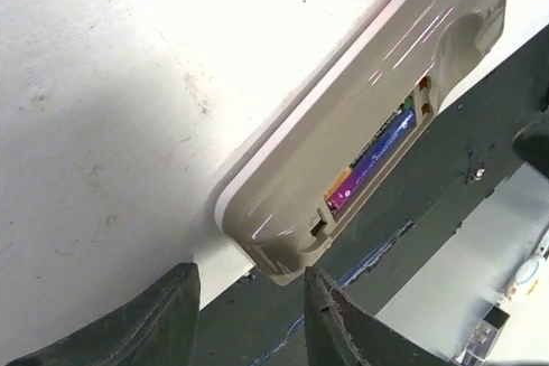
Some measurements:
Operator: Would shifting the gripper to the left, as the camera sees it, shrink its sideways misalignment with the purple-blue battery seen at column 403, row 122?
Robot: no
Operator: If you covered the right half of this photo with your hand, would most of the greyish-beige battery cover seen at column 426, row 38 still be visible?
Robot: no
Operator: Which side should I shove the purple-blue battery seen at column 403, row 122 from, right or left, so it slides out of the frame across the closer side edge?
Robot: left
